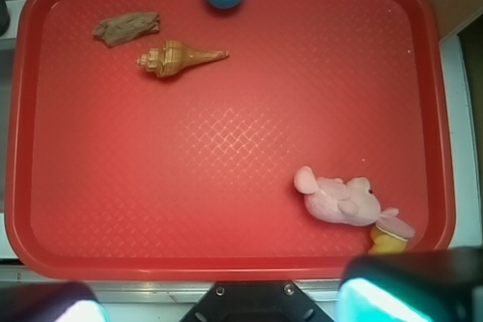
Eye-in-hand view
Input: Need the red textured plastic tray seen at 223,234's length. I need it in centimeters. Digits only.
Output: 43.7
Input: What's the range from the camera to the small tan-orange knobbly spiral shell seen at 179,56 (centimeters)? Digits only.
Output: 31.0
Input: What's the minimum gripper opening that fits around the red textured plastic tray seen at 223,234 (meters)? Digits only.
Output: 0.272
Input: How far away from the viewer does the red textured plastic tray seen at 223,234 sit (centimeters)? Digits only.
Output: 31.0
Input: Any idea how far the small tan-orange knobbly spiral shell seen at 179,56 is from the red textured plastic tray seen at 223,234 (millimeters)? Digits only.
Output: 179
